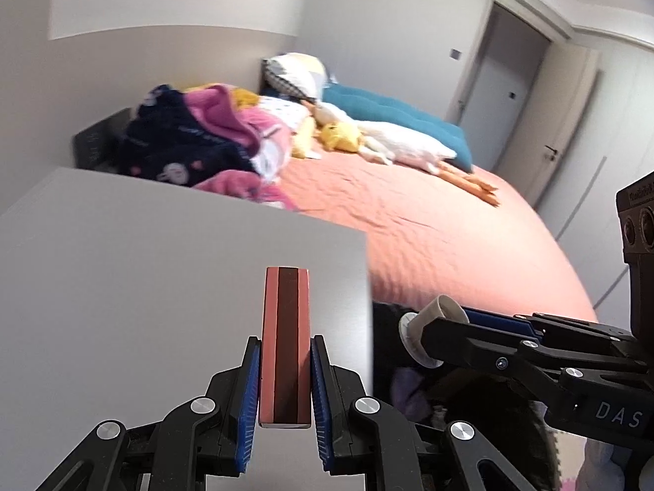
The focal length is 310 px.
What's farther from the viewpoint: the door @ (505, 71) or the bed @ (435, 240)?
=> the door
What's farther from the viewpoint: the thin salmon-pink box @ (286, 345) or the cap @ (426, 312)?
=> the cap
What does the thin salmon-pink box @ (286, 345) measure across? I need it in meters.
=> 0.018 meters
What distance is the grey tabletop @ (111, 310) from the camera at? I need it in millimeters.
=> 235 millimeters
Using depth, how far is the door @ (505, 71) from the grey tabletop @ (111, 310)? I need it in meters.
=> 4.630 meters
